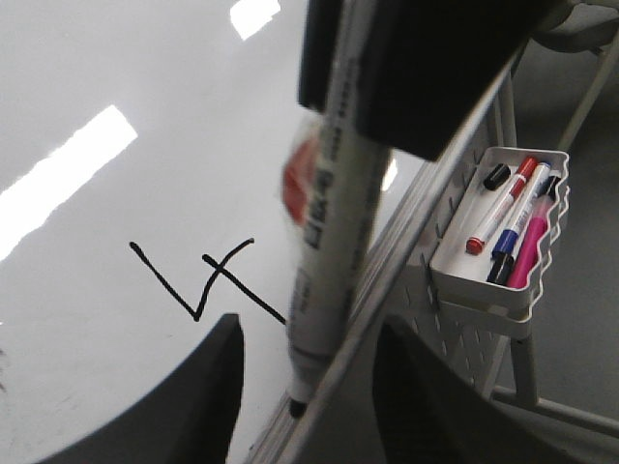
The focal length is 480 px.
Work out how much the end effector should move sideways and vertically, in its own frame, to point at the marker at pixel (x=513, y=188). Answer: Right: 22.0 cm and down: 8.2 cm.
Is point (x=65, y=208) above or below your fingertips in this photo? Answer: Above.
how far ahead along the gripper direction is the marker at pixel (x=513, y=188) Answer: 38.4 cm.
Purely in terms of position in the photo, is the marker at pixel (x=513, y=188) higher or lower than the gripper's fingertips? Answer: Higher.
